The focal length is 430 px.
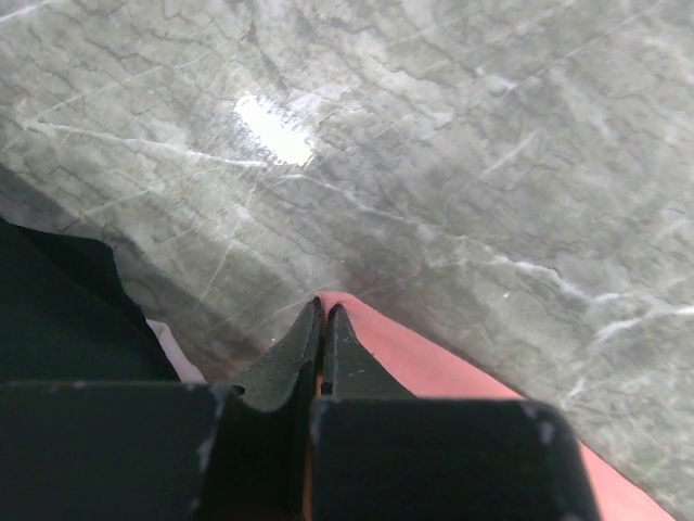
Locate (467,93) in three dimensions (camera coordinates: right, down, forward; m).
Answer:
(0.049, -0.068, 0.171)

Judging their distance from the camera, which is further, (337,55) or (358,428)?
(337,55)

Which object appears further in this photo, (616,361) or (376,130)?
(616,361)

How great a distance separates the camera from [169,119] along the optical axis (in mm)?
166

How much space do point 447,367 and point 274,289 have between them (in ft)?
0.274

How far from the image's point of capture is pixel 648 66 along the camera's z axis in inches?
6.81

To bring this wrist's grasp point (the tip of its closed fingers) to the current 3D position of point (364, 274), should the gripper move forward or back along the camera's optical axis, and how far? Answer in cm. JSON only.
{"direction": "forward", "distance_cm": 3.2}

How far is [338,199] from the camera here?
17.5 centimetres

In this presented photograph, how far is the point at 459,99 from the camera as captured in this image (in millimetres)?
171

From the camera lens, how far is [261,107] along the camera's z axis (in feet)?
0.548

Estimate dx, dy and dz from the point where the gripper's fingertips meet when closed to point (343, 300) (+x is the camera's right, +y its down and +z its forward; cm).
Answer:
(0.5, -0.2, 3.3)

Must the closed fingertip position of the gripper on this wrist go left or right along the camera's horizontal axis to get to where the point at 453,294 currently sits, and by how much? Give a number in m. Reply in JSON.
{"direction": "right", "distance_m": 0.053}

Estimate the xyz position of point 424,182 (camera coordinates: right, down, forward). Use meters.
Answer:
(0.033, -0.033, 0.176)

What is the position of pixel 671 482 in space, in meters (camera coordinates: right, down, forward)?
(0.163, 0.110, 0.211)

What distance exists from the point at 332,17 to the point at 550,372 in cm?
18.0

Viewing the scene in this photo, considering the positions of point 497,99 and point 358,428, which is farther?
point 497,99

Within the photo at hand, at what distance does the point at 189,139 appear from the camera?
168 millimetres

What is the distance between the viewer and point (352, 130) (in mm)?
171

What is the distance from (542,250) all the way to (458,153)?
0.057 meters

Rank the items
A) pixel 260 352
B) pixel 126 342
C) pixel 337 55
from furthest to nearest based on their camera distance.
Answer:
pixel 260 352 → pixel 337 55 → pixel 126 342

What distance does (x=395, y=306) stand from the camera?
0.185 meters

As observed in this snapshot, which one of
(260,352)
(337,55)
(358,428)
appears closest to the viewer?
(358,428)

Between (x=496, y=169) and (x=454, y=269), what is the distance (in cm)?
4.5

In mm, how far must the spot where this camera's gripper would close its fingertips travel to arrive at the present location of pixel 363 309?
37

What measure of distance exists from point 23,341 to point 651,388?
0.252m

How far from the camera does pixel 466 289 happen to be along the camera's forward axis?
0.186m

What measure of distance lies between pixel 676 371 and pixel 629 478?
58 millimetres
